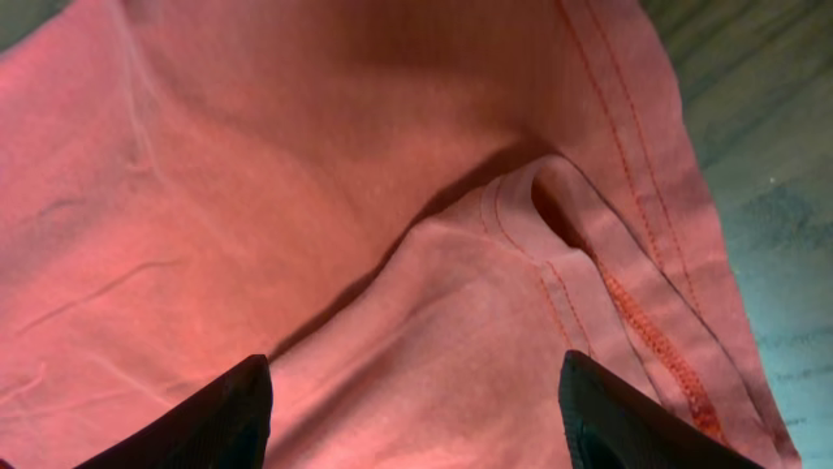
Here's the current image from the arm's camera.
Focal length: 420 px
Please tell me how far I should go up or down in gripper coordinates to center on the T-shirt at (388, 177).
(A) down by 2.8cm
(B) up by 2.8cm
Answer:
B
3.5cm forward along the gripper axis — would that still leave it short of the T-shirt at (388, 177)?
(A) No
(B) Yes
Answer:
B
